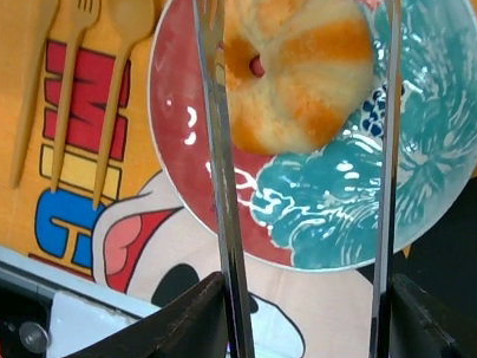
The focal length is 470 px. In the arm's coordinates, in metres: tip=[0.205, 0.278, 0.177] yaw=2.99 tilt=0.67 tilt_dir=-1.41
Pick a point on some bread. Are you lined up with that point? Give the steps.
Bread: at (299, 51)
Spot straight below the gripper: (369, 195)
Offset right in the picture ≈ -0.033 m
Offset up in the picture ≈ 0.085 m
Picture right, in the arm's axes = (cos(yaw), sin(yaw)) = (cos(2.99), sin(2.99)) = (-0.989, 0.151)
Picture up, in the arm's axes = (-sin(yaw), cos(yaw)) = (-0.151, -0.989)
Move = offset right × picture right + offset up × picture up = -0.033 × (-0.989, 0.151) + 0.085 × (-0.151, -0.989) = (0.020, -0.089) m
New position = tip + move = (0.205, 0.278) + (0.020, -0.089) = (0.225, 0.189) m
Distance to move = √(0.020² + (-0.089)²) = 0.091 m
Lined up (within 0.02 m)? 0.091 ≥ 0.02, so no
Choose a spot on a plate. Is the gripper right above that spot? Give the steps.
Plate: at (308, 207)
Spot straight below the gripper: (369, 195)
Offset right in the picture ≈ -0.041 m
Offset up in the picture ≈ -0.009 m
Picture right, in the arm's axes = (cos(yaw), sin(yaw)) = (cos(2.99), sin(2.99)) = (-0.989, 0.151)
Picture up, in the arm's axes = (-sin(yaw), cos(yaw)) = (-0.151, -0.989)
Move = offset right × picture right + offset up × picture up = -0.041 × (-0.989, 0.151) + (-0.009) × (-0.151, -0.989) = (0.042, 0.003) m
New position = tip + move = (0.205, 0.278) + (0.042, 0.003) = (0.247, 0.281) m
Distance to move = √(0.042² + 0.003²) = 0.042 m
Lined up (within 0.02 m)? 0.042 ≥ 0.02, so no
